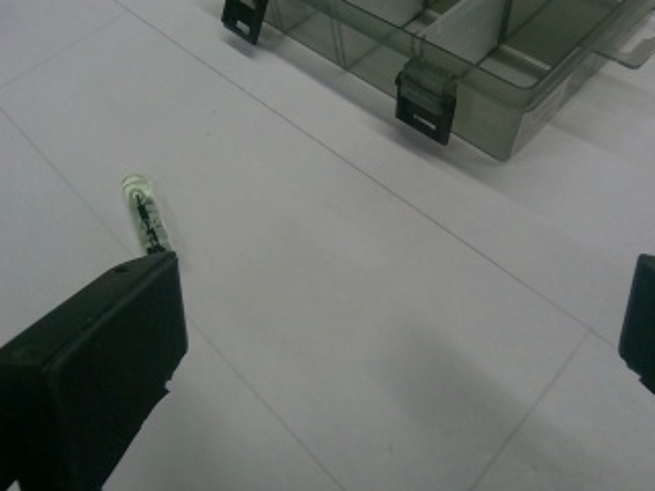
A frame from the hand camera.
Query: camera to point (576, 25) distance pls
Result: 191 millimeters
Query: Of the two, point (35, 330) and point (177, 195), which is closest to the camera?
Result: point (35, 330)
Query: Compute the depth of point (136, 354) in camera coordinates.
Result: 76 millimeters
